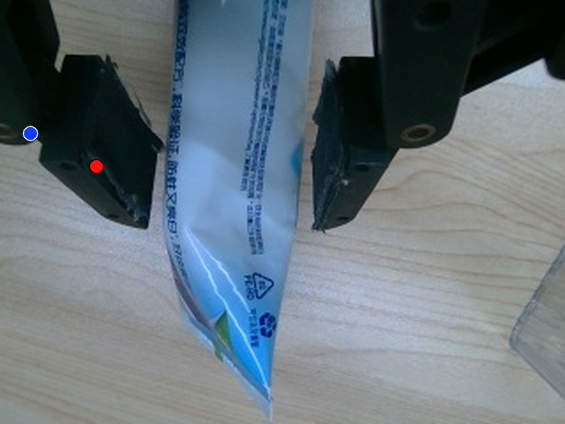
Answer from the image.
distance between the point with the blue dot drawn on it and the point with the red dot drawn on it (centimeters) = 1.2
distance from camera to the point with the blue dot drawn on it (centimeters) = 6.6
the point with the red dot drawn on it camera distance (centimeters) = 7.4
